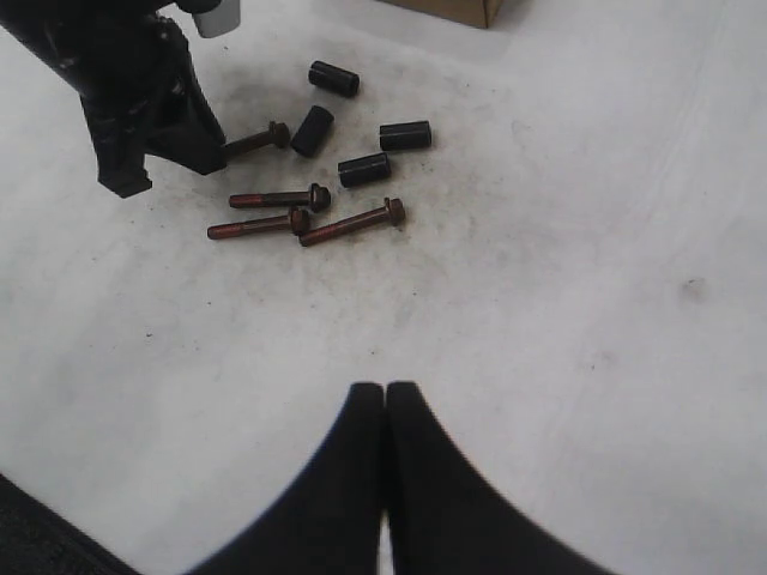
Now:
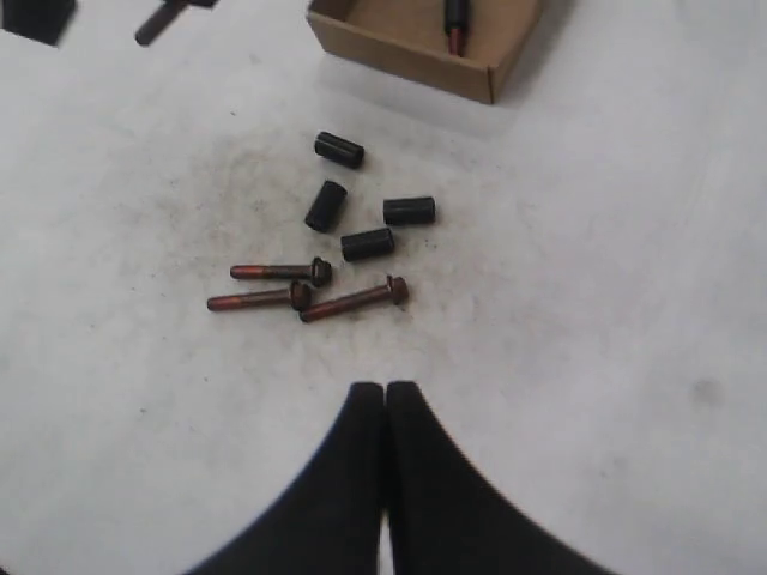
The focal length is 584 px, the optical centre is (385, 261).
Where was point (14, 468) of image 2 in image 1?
[22, 396]
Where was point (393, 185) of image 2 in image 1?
[389, 111]
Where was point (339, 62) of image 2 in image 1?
out of view
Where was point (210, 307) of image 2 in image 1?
[210, 235]
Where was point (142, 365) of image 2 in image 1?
[145, 294]
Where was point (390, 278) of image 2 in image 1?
[387, 200]
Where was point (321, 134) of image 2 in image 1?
[315, 63]
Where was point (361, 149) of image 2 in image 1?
[356, 77]
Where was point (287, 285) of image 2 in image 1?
[286, 212]
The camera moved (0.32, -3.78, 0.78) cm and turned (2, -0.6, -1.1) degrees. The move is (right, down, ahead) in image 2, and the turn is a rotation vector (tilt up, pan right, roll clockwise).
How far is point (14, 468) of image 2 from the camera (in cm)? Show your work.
In image 1: (22, 396)
Lens distortion: small
Corrected for the turn = (22, 396) rotated by (-2, 0.6, 1.1) degrees = (25, 410)
Shift in y = 410 - 468 = -58 px
Pixels from centre = 410 - 261 = 149 px
Depth = (focal length * move down - pixels from centre * move ahead) / shift = (584 * (-3.78) - 149 * 0.78) / (-58) = (-2207.52 - 116.22) / (-58) = -2323.74 / (-58) = 40.1 cm
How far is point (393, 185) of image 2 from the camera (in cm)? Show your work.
In image 1: (389, 111)
Lens distortion: small
Corrected for the turn = (389, 111) rotated by (-2, 0.6, 1.1) degrees = (398, 133)
Shift in y = 133 - 185 = -52 px
Pixels from centre = 133 - 261 = -128 px
Depth = (focal length * move down - pixels from centre * move ahead) / shift = (584 * (-3.78) - (-128) * 0.78) / (-52) = (-2207.52 - (-99.84)) / (-52) = -2107.68 / (-52) = 40.5 cm
